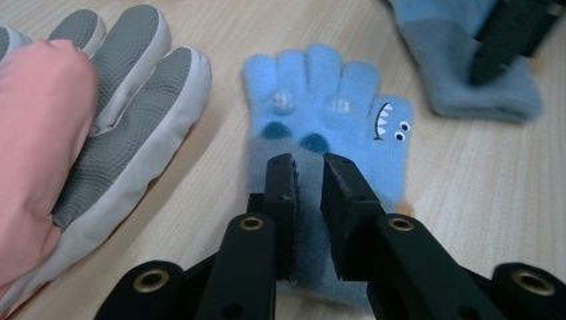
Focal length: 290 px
the spot at (499, 194) z-depth (mm): 132
the spot at (172, 84) depth (mm): 124
distant one of the spot at (293, 91), the spot at (139, 220): spot at (293, 91)
camera range to the spot at (299, 91) (mm): 145
the spot at (426, 151) depth estimate (mm): 141
